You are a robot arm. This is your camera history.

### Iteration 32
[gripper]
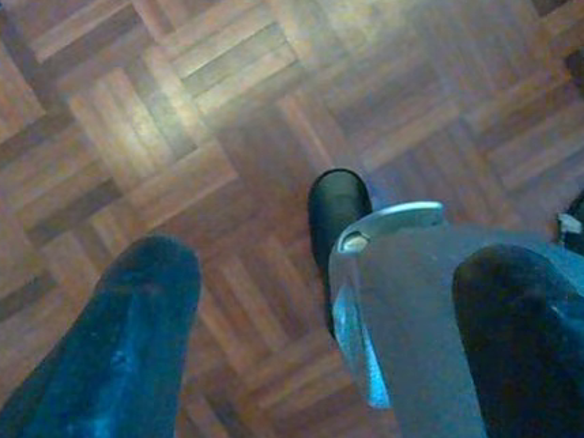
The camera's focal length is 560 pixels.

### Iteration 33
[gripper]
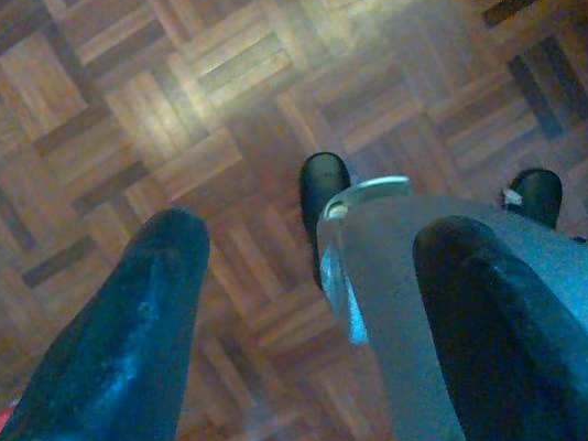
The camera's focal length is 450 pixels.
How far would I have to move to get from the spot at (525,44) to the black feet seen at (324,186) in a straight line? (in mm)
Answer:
339
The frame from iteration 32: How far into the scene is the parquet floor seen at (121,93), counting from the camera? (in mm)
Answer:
629
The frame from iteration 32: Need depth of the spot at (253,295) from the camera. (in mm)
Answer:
648
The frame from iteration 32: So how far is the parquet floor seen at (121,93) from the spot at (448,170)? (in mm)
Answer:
380
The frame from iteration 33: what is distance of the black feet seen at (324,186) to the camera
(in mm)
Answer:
592
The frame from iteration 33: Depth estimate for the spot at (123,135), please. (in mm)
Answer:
625
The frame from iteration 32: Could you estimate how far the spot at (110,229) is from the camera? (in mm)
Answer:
643
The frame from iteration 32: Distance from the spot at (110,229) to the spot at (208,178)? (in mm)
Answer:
130
